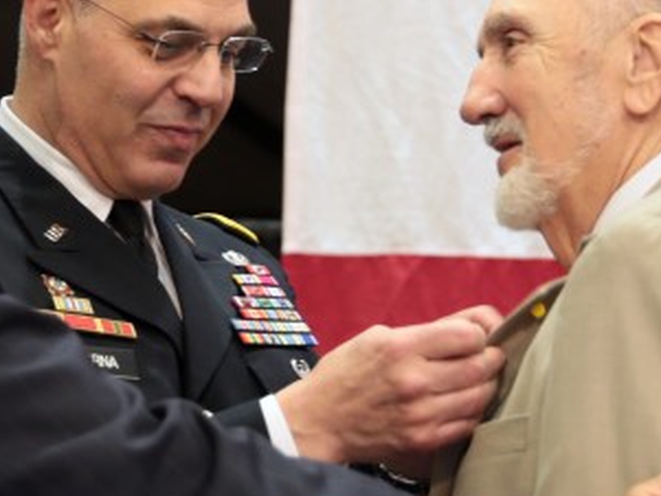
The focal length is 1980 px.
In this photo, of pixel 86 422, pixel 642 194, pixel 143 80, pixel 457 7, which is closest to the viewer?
pixel 86 422

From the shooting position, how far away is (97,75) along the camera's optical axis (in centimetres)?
247

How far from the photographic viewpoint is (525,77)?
2.20 m

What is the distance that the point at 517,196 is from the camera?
7.23 ft

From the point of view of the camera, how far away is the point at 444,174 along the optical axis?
356 cm

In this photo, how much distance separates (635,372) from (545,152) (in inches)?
18.3

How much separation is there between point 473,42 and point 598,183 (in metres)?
1.48

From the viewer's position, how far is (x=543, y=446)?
186cm

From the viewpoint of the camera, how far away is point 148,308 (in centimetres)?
235

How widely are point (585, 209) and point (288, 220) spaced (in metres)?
1.49

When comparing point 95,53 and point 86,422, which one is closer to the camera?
point 86,422

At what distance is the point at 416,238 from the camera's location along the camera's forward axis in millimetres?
3574

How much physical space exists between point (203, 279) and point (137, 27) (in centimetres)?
33

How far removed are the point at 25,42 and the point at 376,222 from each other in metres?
1.16

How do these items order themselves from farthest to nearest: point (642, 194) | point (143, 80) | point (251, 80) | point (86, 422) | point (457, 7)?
point (251, 80)
point (457, 7)
point (143, 80)
point (642, 194)
point (86, 422)

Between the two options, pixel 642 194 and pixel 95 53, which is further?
pixel 95 53

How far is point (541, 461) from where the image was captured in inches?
73.4

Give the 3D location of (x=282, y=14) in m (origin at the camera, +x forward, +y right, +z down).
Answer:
(5.16, -0.13, -0.61)

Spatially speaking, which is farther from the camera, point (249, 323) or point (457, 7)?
point (457, 7)

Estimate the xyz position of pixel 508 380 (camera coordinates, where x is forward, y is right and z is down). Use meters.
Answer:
(2.14, 0.19, 0.14)

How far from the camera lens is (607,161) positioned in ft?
7.03

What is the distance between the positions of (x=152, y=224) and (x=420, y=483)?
48 centimetres

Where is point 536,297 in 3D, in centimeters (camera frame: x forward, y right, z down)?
(212, 22, 5)
